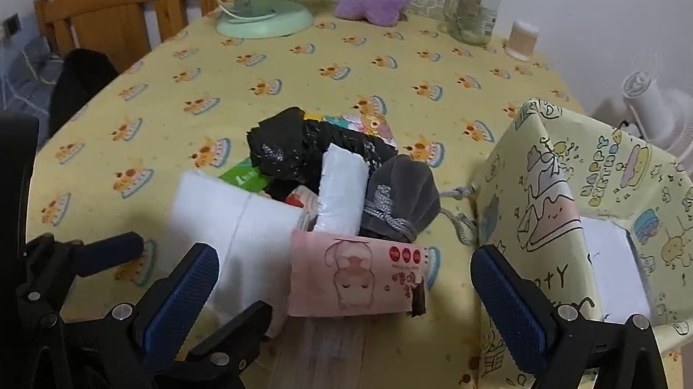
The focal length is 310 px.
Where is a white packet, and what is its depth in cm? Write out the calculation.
Position in the image: (341, 190)
Endpoints: (319, 187), (365, 192)
Size in pixels = sqrt((365 - 319)^2 + (192 - 187)^2) = 46 px
Actual size: about 2.6 cm
Distance from the camera = focal length * actual size / size in pixels = 310 * 2.6 / 46 = 17.5 cm
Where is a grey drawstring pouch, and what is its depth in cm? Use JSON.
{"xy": [401, 200], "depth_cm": 17.1}
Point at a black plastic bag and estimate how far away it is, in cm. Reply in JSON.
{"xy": [297, 148], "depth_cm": 18.1}
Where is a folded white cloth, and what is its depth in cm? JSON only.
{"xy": [233, 222], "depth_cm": 14.6}
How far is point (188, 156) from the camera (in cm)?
24.2
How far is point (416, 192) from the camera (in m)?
0.17
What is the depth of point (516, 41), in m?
0.48
